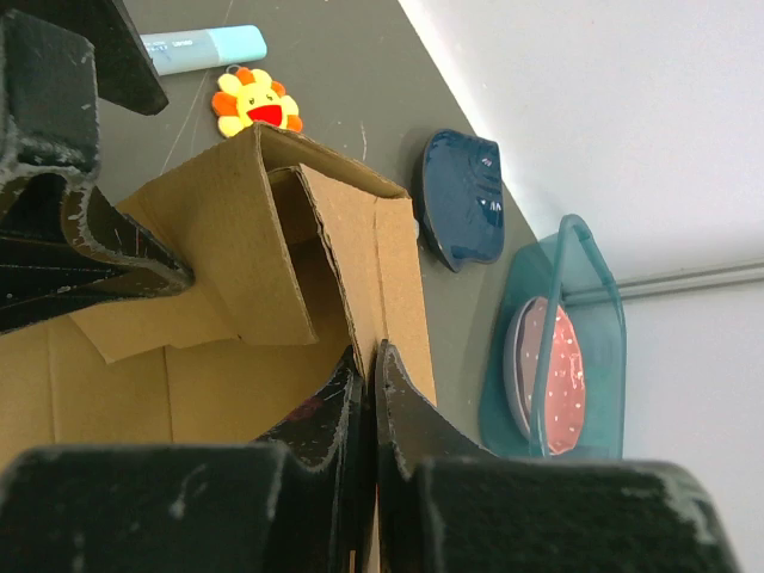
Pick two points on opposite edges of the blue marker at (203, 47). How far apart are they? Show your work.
True size ≈ 2.5 cm
Edge pixels: (202, 30), (206, 68)
Size in pixels = √((206 - 202)² + (68 - 30)²) = 38 px
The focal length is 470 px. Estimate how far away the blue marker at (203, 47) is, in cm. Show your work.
Depth = focal length · true size / size in pixels = 470 · 2.5 / 38 = 30.9 cm
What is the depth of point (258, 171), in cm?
12.3
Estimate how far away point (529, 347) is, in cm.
54.4
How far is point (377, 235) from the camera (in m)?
0.155
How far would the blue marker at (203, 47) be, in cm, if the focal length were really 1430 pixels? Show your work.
Depth = focal length · true size / size in pixels = 1430 · 2.5 / 38 = 94.1 cm
